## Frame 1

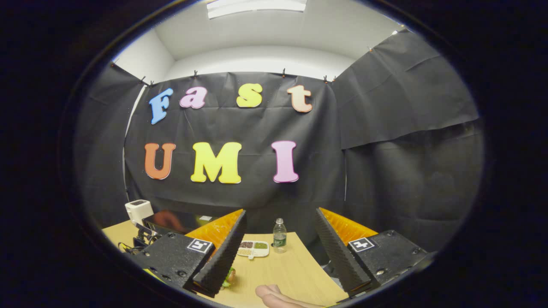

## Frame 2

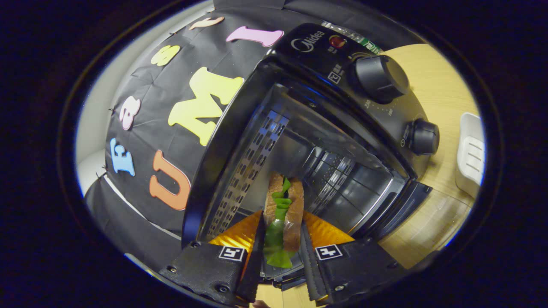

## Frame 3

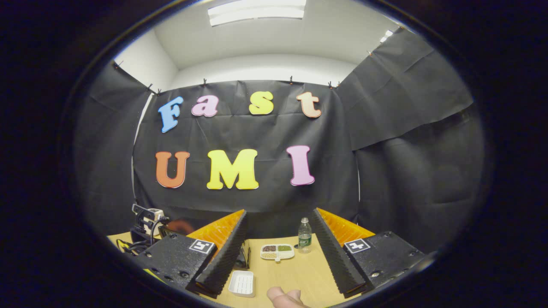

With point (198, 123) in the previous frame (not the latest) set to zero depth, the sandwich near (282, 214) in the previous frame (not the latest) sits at -383 mm.
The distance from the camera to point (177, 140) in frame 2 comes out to 501 mm.
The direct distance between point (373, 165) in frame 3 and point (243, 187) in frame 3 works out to 868 mm.
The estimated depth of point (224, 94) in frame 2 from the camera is 489 mm.
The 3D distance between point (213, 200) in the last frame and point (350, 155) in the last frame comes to 1038 mm.
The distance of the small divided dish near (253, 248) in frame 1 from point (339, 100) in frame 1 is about 1255 mm.
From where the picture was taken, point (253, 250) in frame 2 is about 69 mm away.
